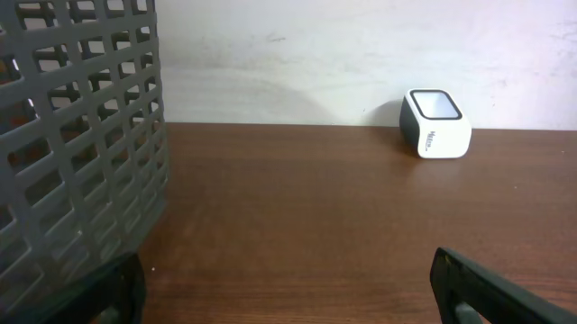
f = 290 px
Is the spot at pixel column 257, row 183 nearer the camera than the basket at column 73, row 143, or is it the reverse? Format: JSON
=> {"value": "basket at column 73, row 143"}
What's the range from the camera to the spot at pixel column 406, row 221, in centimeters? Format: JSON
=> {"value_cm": 37.4}
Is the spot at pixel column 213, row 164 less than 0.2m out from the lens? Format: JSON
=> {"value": false}
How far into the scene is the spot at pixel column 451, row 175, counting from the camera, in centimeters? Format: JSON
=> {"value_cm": 47.2}
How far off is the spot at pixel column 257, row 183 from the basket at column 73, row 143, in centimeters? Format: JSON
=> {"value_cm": 27.2}
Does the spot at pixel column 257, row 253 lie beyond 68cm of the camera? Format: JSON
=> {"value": false}
